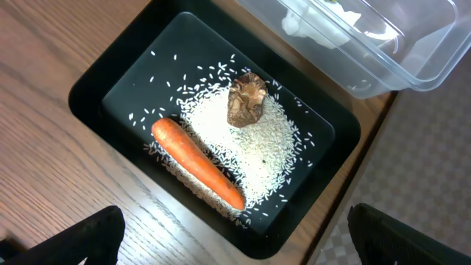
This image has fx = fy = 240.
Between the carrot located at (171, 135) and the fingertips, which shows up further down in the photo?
the fingertips
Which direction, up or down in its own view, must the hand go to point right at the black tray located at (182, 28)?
up
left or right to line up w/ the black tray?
left
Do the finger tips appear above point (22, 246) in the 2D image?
yes
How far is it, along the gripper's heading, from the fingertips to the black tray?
around 25.0 centimeters
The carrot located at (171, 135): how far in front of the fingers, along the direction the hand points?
around 15.4 centimeters
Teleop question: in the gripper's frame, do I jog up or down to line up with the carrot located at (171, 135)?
down
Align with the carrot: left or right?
left
